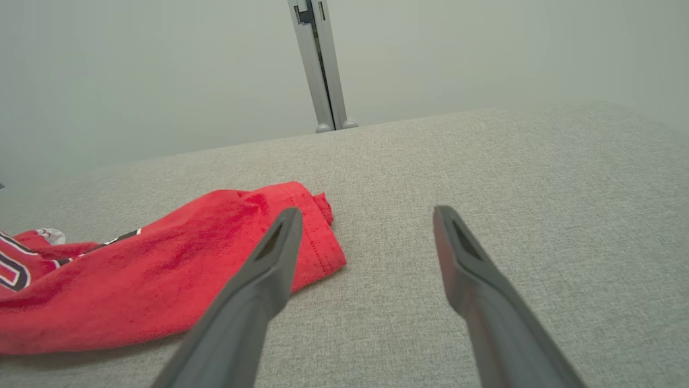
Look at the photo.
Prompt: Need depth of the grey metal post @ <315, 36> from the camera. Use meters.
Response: 0.735 meters

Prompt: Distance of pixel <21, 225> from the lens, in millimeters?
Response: 392 millimeters

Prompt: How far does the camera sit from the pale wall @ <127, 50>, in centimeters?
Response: 75.0 centimeters

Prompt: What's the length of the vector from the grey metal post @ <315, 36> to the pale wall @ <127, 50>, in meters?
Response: 0.426 meters

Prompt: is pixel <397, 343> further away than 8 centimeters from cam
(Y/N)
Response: Y

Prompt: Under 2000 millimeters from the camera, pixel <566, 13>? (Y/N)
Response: Y

